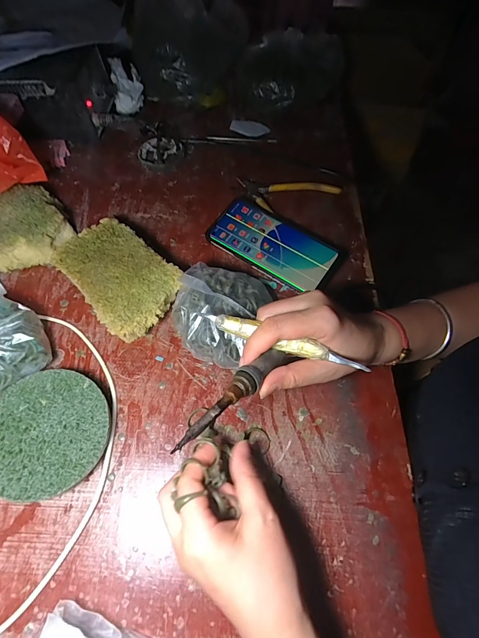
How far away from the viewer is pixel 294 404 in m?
0.333

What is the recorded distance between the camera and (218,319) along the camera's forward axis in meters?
0.290

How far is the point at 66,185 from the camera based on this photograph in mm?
475

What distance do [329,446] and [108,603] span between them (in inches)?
8.68

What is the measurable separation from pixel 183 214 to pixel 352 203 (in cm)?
24.3

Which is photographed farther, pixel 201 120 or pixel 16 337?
pixel 201 120

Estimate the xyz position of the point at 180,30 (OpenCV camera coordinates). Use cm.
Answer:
(-8.6, -42.6, 48.6)

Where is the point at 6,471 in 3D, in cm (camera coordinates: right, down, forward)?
(-19.5, 12.8, 27.5)

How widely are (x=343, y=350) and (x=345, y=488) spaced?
0.427 ft

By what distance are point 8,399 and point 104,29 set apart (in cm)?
66.4

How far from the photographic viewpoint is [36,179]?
40.8cm

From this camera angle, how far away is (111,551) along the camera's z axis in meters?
0.271

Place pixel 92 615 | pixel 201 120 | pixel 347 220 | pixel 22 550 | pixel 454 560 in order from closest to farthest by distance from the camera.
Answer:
pixel 454 560 → pixel 92 615 → pixel 22 550 → pixel 347 220 → pixel 201 120

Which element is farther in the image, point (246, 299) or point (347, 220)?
point (347, 220)

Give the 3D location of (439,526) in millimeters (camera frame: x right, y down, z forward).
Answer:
(123, 128, 202)

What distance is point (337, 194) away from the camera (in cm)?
48.1

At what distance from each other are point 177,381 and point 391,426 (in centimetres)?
21.9

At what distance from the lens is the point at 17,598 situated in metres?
0.254

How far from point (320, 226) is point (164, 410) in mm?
314

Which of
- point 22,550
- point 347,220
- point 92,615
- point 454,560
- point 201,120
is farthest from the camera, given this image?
point 201,120

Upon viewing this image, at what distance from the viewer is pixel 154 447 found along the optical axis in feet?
1.019

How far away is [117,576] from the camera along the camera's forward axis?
263mm

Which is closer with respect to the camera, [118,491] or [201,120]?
[118,491]
